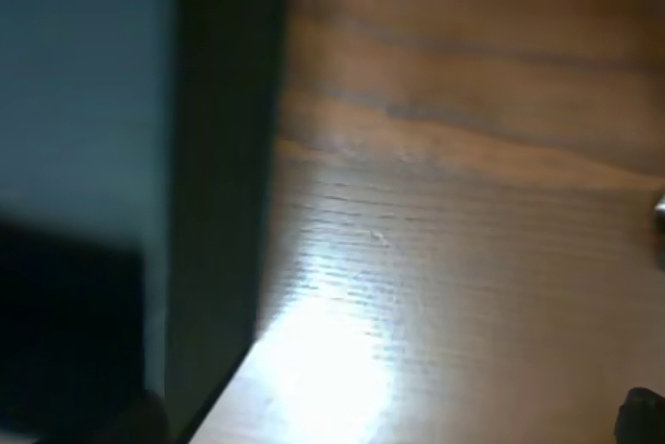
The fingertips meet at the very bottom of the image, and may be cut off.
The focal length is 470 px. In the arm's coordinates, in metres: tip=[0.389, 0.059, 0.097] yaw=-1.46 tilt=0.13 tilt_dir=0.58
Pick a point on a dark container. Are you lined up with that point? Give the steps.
Dark container: pixel (59, 129)
Spot straight below the gripper: (405, 257)
Gap right in the picture: about -0.145 m
Gap up in the picture: about 0.052 m
Picture right, in the arm's axes = (cos(yaw), sin(yaw)) = (cos(-1.46), sin(-1.46)) = (0.111, -0.994)
Picture up, in the arm's axes = (-sin(yaw), cos(yaw)) = (0.994, 0.111)
Move = gap right * picture right + gap up * picture up = -0.145 * (0.111, -0.994) + 0.052 * (0.994, 0.111) = (0.036, 0.150) m
New position = tip + move = (0.389, 0.059) + (0.036, 0.150) = (0.425, 0.209) m
Distance to move = sqrt(0.036^2 + 0.150^2) = 0.154 m
Lined up (within 0.02 m)? 0.154 >= 0.02, so no
